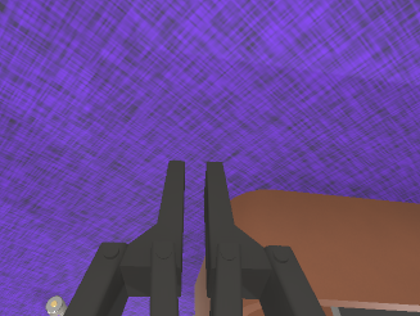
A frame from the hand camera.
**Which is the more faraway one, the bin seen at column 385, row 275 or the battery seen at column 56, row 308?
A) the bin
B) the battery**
B

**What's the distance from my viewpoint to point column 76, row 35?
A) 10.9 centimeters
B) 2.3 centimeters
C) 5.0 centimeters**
A

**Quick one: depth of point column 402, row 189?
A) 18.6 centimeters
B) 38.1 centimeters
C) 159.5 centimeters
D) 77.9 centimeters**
A

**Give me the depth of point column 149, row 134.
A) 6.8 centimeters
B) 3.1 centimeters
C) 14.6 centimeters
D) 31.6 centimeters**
C

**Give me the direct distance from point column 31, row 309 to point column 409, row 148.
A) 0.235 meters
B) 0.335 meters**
B

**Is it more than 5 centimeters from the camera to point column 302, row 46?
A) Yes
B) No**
A

